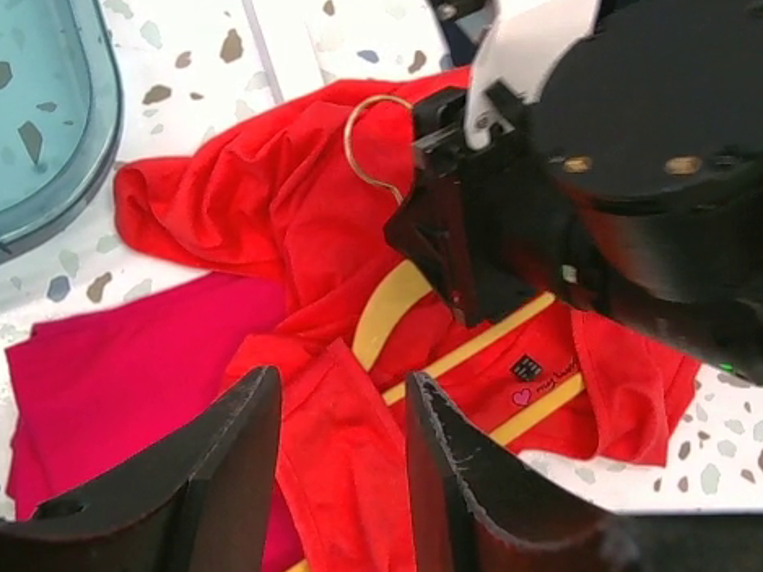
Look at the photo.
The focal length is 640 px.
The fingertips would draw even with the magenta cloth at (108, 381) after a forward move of 10.9 cm.
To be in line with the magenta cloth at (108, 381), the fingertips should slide 13.8 cm left.
